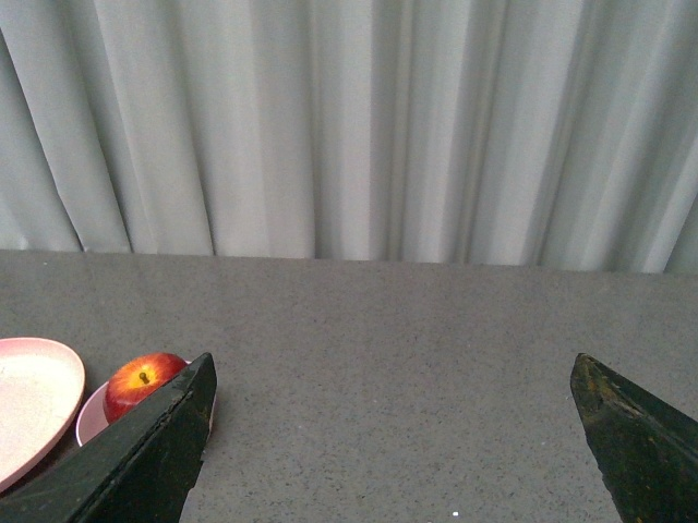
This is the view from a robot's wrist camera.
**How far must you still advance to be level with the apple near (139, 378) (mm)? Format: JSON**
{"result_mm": 192}

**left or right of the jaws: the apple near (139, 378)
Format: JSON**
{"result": "left"}

